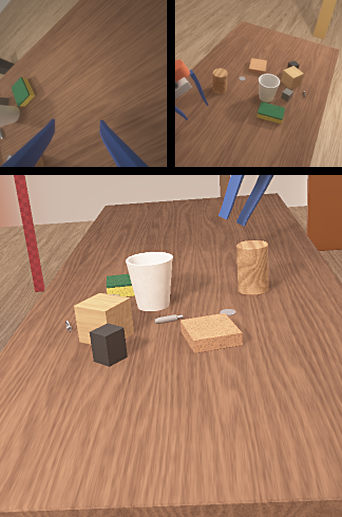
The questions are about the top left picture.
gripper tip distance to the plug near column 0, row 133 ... 351 millimetres.
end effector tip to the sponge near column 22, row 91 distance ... 243 millimetres.
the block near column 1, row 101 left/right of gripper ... Left.
